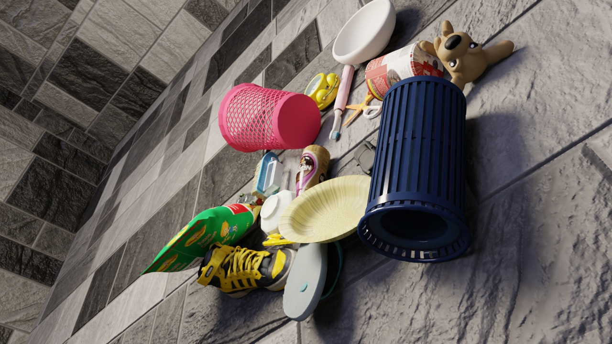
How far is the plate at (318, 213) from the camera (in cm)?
73.8
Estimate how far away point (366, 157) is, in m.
0.780
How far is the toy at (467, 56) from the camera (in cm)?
72.8
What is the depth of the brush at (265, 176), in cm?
105.1
